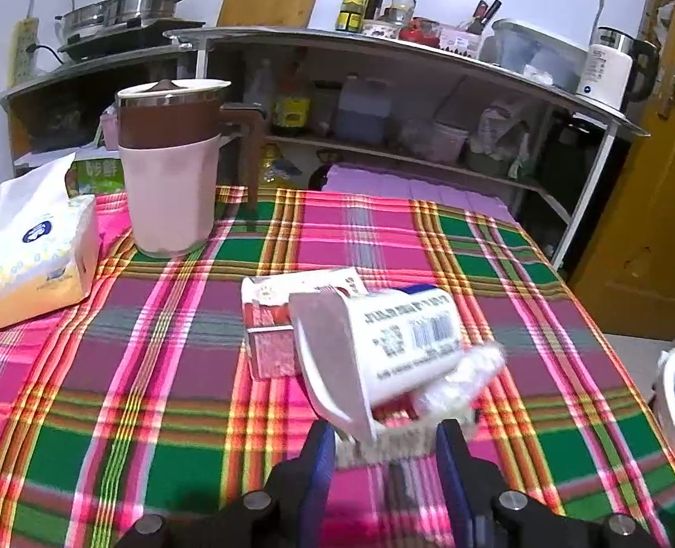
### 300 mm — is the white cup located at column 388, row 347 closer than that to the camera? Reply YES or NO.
YES

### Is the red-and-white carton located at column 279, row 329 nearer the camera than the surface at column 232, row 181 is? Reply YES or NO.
YES

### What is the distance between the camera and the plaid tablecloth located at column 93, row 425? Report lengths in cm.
Somewhere near 15.3 cm.

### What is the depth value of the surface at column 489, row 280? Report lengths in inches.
About 12.2 in.

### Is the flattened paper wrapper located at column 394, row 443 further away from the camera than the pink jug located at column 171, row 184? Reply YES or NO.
NO

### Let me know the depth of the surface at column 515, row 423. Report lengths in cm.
Around 18.3 cm.

